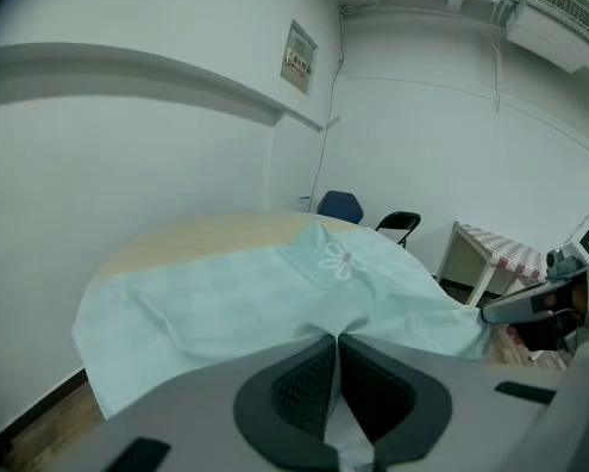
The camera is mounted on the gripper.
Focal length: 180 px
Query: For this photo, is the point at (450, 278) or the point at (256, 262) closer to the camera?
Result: The point at (256, 262), it seems.
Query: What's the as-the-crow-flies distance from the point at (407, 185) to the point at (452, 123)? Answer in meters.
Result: Close to 0.79 metres.
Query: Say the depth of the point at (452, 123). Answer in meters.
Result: 1.16 metres, roughly.
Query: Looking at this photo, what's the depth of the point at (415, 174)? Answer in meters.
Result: 1.50 metres, roughly.
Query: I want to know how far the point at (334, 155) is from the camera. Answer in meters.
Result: That's 1.90 metres.
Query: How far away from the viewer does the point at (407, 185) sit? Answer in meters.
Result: Around 1.57 metres.
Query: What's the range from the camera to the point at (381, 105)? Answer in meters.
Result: Approximately 1.49 metres.
